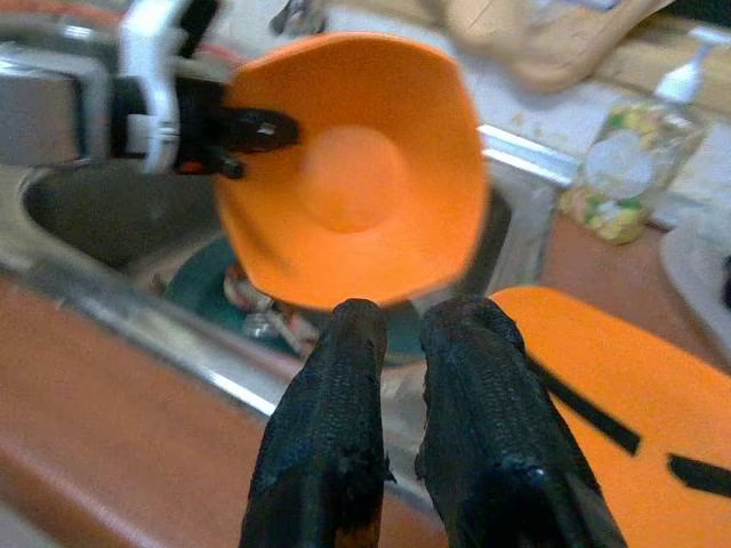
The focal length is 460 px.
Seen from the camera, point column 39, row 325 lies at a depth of 22 centimetres.
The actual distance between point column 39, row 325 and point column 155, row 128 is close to 13 centimetres.
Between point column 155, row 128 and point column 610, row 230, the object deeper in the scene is point column 610, row 230.
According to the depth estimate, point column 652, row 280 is 41 centimetres from the camera.
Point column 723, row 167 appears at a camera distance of 50 centimetres.
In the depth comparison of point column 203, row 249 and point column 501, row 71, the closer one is point column 203, row 249.
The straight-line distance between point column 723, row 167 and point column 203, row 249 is 55 centimetres.
